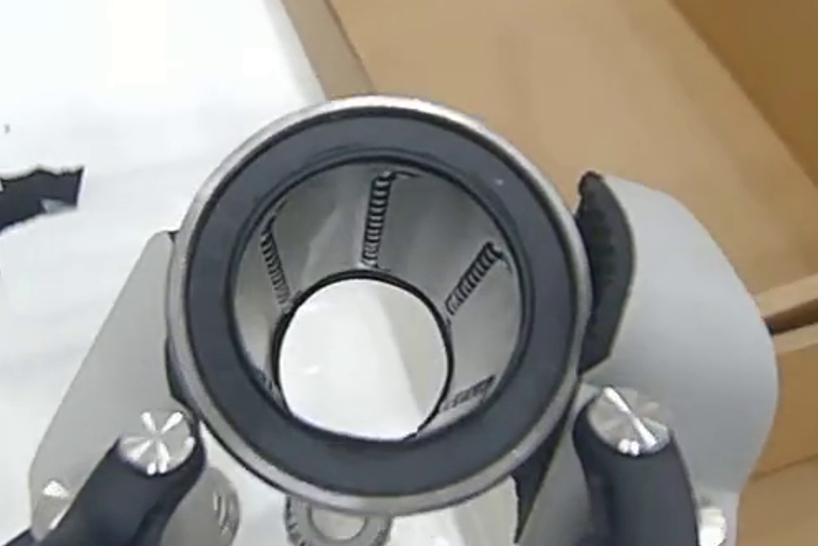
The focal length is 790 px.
(1) Judging by the image, how wide do you think the large black-ringed bearing at (432, 469) is? Round it. Reply in plain English.
Solution: The true width of the large black-ringed bearing at (432, 469) is 5 centimeters.
(2) Say the depth of the large black-ringed bearing at (432, 469). Round it. Reply in plain English.
Solution: The large black-ringed bearing at (432, 469) has a depth from the camera of 9 centimeters.
